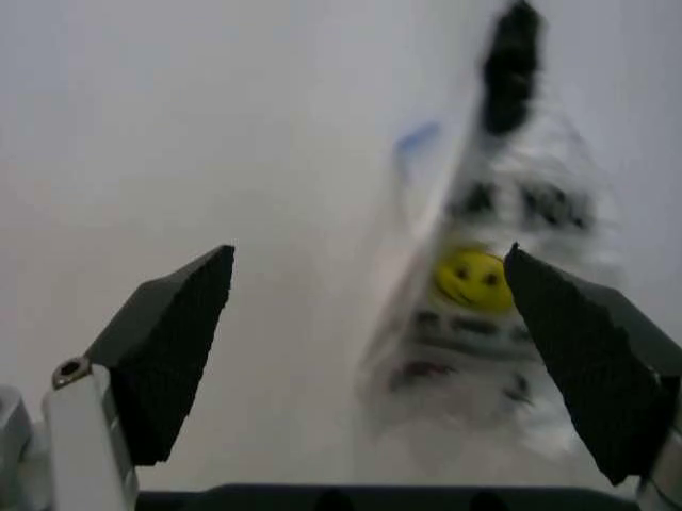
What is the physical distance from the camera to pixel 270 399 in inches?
20.36

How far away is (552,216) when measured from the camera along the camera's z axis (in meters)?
0.42

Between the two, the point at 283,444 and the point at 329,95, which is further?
the point at 283,444

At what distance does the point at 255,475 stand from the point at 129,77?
1.496 ft

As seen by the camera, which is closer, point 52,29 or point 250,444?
point 52,29

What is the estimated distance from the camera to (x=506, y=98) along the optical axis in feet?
1.30

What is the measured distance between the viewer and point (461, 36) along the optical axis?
0.41m

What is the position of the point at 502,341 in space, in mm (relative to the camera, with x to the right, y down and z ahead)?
(225, 84, 475)

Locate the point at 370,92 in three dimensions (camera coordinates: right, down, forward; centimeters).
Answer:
(3.8, -15.0, 41.4)

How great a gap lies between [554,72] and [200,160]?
443 mm

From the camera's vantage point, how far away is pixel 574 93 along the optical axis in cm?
43.7

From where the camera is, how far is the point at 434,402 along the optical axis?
0.52 meters

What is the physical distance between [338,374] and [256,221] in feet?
0.68

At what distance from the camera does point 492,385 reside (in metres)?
0.50

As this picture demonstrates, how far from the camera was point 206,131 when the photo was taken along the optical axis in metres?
0.41

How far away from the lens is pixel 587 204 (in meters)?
0.42

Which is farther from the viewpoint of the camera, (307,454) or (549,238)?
(307,454)

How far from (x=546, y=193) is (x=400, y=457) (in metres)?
0.37

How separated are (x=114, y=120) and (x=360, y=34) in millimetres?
295

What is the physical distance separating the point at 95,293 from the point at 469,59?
52.3 centimetres

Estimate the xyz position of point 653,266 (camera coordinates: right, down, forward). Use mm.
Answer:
(472, 8, 517)
